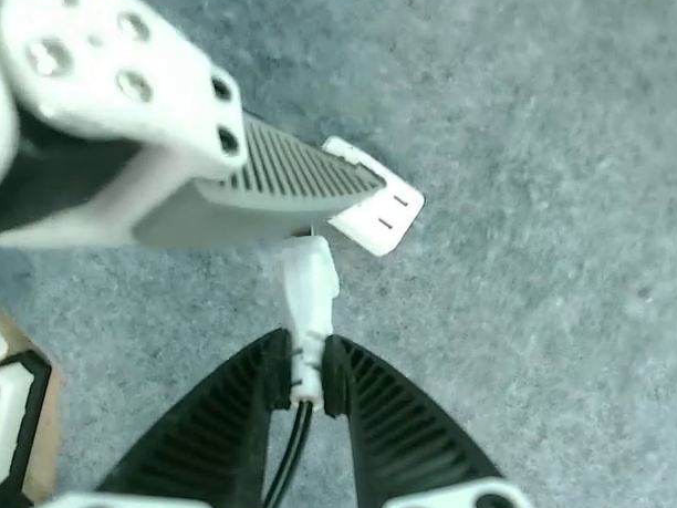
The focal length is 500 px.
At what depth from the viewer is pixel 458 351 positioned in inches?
8.97

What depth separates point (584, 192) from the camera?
0.744 ft

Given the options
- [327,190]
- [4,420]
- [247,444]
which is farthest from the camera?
[4,420]

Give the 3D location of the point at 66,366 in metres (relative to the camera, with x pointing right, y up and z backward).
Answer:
(-0.120, -0.050, -0.224)

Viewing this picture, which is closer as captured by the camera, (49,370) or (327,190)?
(327,190)

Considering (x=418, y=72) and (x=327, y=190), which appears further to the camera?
(x=418, y=72)

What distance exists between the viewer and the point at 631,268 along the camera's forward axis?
0.750 ft

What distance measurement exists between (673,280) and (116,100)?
0.248m

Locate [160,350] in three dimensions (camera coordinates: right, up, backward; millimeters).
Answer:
(-79, -43, -225)

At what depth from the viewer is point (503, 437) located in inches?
9.04

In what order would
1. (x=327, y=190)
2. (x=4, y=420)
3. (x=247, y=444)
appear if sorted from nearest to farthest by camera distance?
(x=247, y=444), (x=327, y=190), (x=4, y=420)

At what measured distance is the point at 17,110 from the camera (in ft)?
0.197

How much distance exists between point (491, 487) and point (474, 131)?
17.9 centimetres

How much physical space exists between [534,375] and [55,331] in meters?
0.216

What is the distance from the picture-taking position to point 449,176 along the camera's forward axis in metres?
0.226

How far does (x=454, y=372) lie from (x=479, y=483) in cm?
15.4

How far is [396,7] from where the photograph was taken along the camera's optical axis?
223mm

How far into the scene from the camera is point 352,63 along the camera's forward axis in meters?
0.223

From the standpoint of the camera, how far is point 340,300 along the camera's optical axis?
227 mm

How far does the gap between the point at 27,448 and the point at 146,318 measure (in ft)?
0.254

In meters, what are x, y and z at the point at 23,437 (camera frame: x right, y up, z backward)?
(-0.137, -0.080, -0.220)

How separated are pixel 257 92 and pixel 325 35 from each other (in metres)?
0.039
